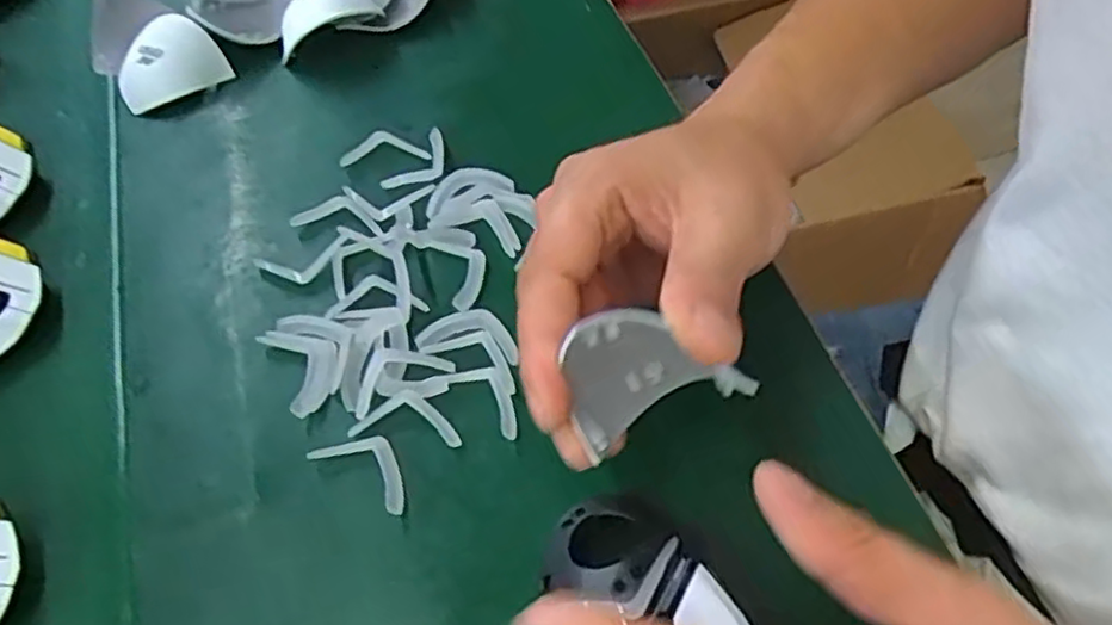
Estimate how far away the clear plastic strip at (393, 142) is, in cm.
43.5
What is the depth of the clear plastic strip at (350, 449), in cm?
33.1
